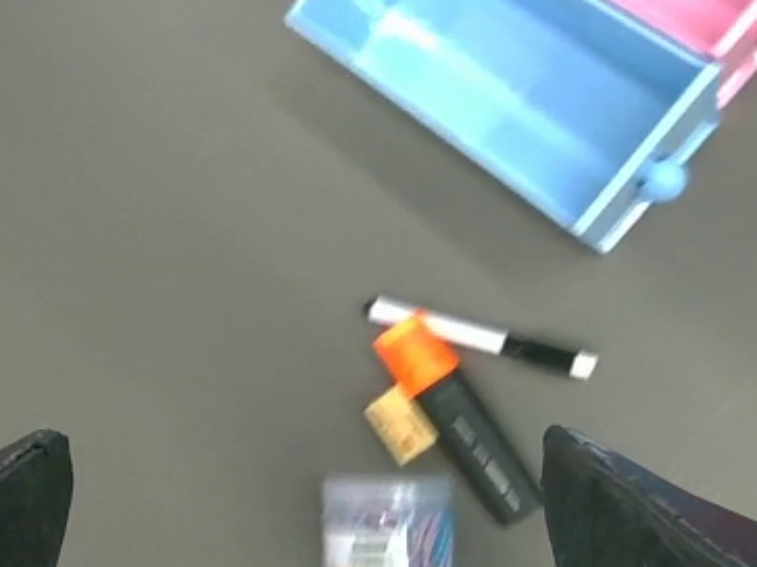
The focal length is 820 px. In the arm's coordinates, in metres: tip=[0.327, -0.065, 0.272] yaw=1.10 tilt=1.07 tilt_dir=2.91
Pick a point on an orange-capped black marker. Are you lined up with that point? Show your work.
Orange-capped black marker: at (422, 363)
Spot straight below the gripper: (534, 460)
Error right in the picture ≈ -0.044 m
Error up in the picture ≈ 0.045 m
Picture right, in the arm's axes = (cos(yaw), sin(yaw)) = (cos(1.10), sin(1.10)) = (0.454, 0.891)
Picture up, in the arm's axes = (-sin(yaw), cos(yaw)) = (-0.891, 0.454)
Move = error right · picture right + error up · picture up = -0.044 · (0.454, 0.891) + 0.045 · (-0.891, 0.454) = (-0.060, -0.019) m
Goal = tip + move = (0.327, -0.065) + (-0.060, -0.019) = (0.267, -0.084) m
Length of the move = √((-0.060)² + (-0.019)²) = 0.063 m
Lined up (within 0.02 m)? 0.063 ≥ 0.02, so no
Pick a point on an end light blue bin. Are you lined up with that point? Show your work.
End light blue bin: at (584, 109)
Spot straight below the gripper: (534, 460)
Error right in the picture ≈ 0.033 m
Error up in the picture ≈ 0.160 m
Picture right, in the arm's axes = (cos(yaw), sin(yaw)) = (cos(1.10), sin(1.10)) = (0.454, 0.891)
Picture up, in the arm's axes = (-sin(yaw), cos(yaw)) = (-0.891, 0.454)
Move = error right · picture right + error up · picture up = 0.033 · (0.454, 0.891) + 0.160 · (-0.891, 0.454) = (-0.128, 0.102) m
Goal = tip + move = (0.327, -0.065) + (-0.128, 0.102) = (0.199, 0.037) m
Length of the move = √((-0.128)² + 0.102²) = 0.164 m
Lined up (within 0.02 m)? 0.164 ≥ 0.02, so no
